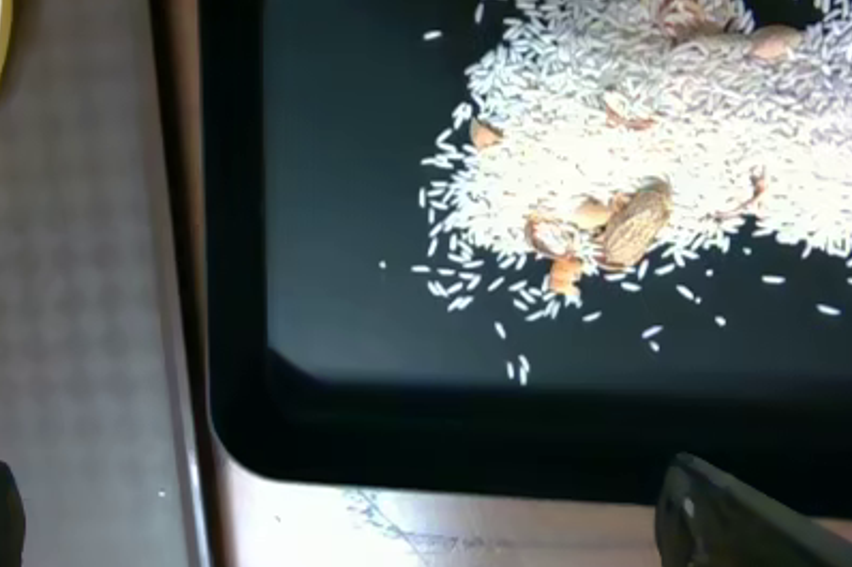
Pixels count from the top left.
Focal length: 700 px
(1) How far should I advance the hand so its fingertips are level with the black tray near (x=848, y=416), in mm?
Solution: 121 millimetres
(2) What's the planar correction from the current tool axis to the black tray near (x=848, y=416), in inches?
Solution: 7.0 inches right, 2.8 inches down
